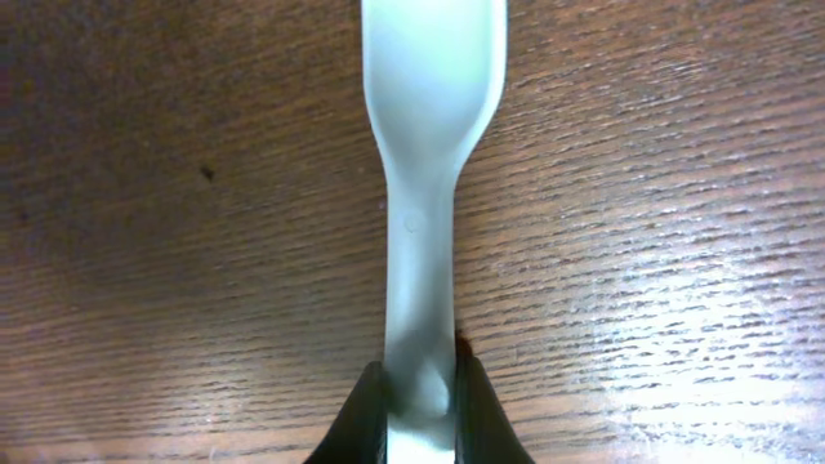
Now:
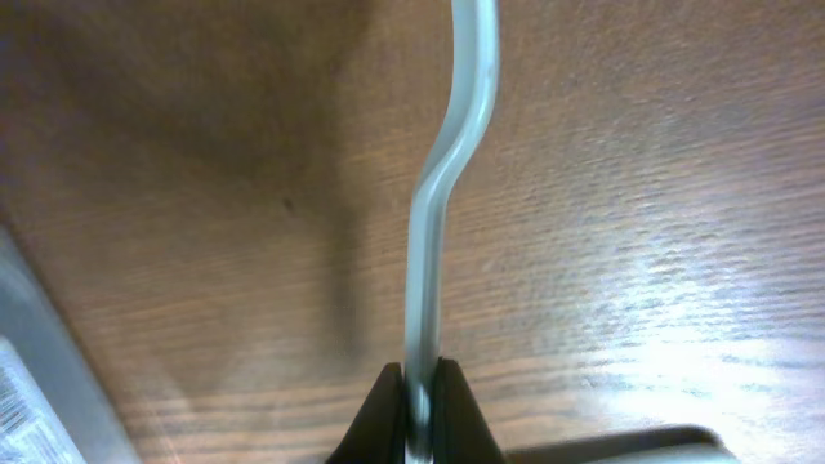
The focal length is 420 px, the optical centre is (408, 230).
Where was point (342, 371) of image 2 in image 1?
[295, 411]
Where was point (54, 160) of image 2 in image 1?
out of view
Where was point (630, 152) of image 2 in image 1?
[727, 86]
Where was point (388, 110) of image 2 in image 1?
[349, 24]
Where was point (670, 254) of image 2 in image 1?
[780, 248]
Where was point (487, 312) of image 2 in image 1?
[499, 332]
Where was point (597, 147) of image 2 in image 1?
[673, 79]
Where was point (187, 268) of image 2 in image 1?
[76, 267]
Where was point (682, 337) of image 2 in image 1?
[789, 371]
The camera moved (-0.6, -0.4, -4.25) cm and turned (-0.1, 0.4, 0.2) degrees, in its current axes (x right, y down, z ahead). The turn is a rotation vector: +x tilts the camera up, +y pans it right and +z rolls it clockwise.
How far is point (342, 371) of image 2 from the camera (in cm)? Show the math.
Same point in image 1: (295, 411)
Lens distortion: small
Without the rotation = (295, 411) rotated by (0.1, -0.4, -0.2) degrees = (293, 411)
Parallax in x = 293 − 342 = -49 px
Pixels from centre = 293 − 408 = -115 px
Depth = (focal length × move right − pixels from centre × move ahead) ÷ parallax = (420 × (-0.6) − (-115) × (-4.25)) ÷ (-49) = (-252 − 488.75) ÷ (-49) = -740.75 ÷ (-49) = 15.1 cm
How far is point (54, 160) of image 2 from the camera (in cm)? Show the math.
Same point in image 1: out of view, so can't triangulate
Depth ≈ 13.7 cm
